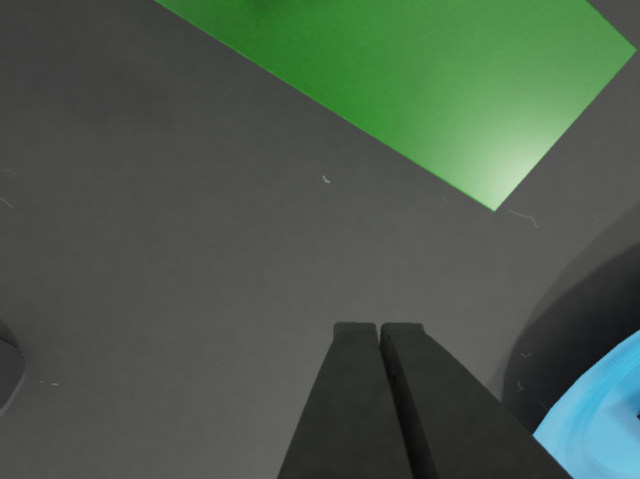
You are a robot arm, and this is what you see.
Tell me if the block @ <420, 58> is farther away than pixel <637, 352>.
No

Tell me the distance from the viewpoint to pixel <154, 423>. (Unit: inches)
It's about 7.9 inches away.

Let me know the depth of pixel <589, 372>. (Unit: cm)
It's about 18.0 centimetres away.

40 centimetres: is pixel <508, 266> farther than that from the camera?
No

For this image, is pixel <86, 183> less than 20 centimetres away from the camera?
Yes

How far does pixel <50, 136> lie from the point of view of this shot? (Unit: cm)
Depth: 13.0 centimetres.

